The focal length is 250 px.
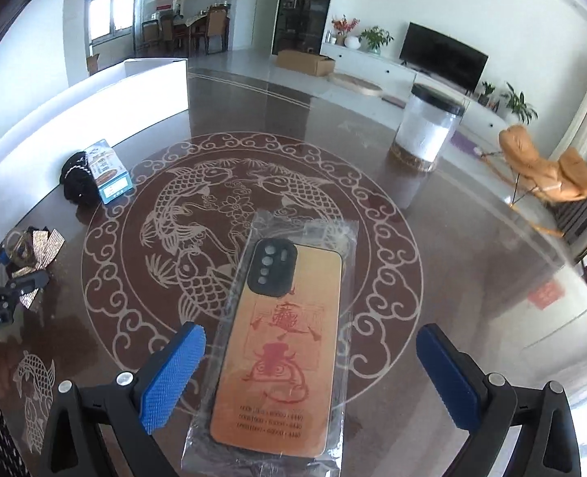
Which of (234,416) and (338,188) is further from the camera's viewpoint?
(338,188)

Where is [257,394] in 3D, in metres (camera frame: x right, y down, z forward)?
(-0.027, 0.107, 0.150)

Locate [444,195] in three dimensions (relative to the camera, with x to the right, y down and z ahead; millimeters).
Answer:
(238, -71, 346)

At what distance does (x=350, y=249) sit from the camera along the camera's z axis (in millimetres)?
255

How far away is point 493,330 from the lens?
0.203 m

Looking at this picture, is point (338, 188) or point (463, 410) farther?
point (338, 188)

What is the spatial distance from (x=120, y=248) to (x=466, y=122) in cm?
289.6

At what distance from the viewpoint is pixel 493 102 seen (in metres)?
1.725

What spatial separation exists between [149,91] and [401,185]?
1.501ft

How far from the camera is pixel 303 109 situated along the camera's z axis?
47.9cm

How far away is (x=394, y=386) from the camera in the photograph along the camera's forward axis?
16.9cm

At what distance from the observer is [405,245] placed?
0.876ft

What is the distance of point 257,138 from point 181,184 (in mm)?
149

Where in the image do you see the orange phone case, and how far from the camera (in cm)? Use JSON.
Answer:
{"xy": [274, 341], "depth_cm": 17.6}

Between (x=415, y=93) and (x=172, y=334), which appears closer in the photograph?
(x=172, y=334)

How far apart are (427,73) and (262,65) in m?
2.046

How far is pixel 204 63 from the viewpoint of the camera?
2.885 metres

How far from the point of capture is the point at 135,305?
191 mm
